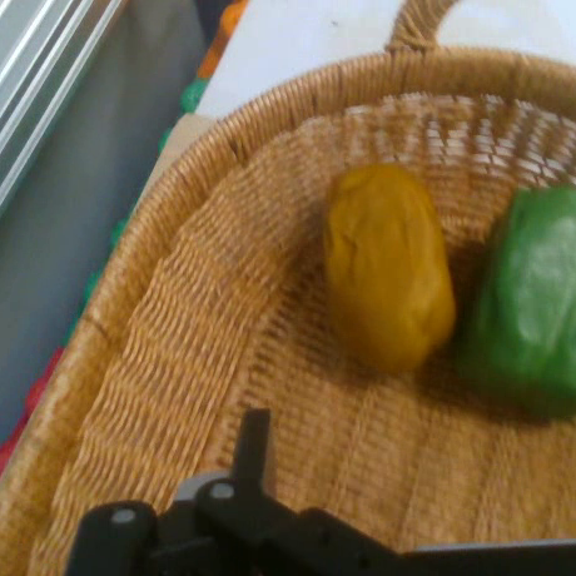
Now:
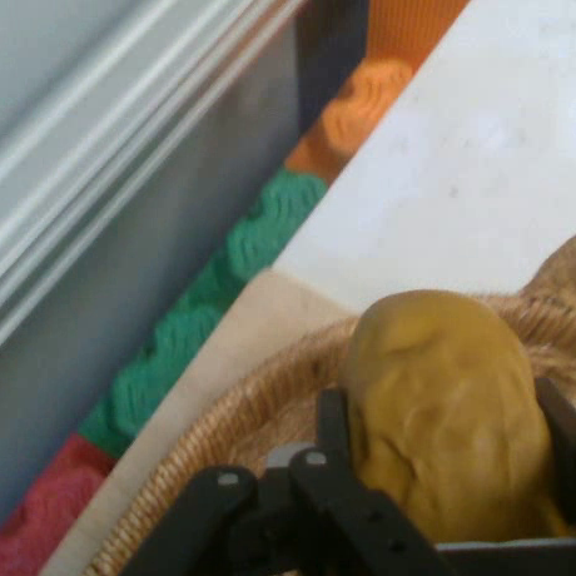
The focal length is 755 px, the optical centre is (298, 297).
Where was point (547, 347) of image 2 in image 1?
[418, 94]
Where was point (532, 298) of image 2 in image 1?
[393, 49]
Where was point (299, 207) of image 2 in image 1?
hidden
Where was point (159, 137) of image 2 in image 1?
[70, 47]
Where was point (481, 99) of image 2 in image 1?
out of view
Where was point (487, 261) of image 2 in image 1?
hidden
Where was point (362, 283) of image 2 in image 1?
hidden
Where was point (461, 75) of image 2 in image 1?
out of view
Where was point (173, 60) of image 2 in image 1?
out of view
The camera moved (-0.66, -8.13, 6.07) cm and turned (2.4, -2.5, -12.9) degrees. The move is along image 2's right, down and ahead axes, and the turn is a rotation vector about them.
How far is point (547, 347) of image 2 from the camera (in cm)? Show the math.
In image 1: (418, 94)
Lens distortion: small
Corrected for the turn = (418, 94) rotated by (-2.4, 2.5, 12.9) degrees = (489, 161)
Parallax in y = 161 − 347 = -186 px
Pixels from centre = 161 − 297 = -136 px
Depth = (focal length × move down − pixels from centre × move ahead) ÷ parallax = (755 × (-8.13) − (-136) × 6.07) ÷ (-186) = (-6138.15 − (-825.52)) ÷ (-186) = -5312.63 ÷ (-186) = 28.6 cm
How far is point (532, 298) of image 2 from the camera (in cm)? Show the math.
In image 1: (393, 49)
Lens distortion: small
Corrected for the turn = (393, 49) rotated by (-2.4, 2.5, 12.9) degrees = (474, 112)
Parallax in y = 112 − 298 = -186 px
Pixels from centre = 112 − 297 = -185 px
Depth = (focal length × move down − pixels from centre × move ahead) ÷ parallax = (755 × (-8.13) − (-185) × 6.07) ÷ (-186) = (-6138.15 − (-1122.95)) ÷ (-186) = -5015.2 ÷ (-186) = 27.0 cm
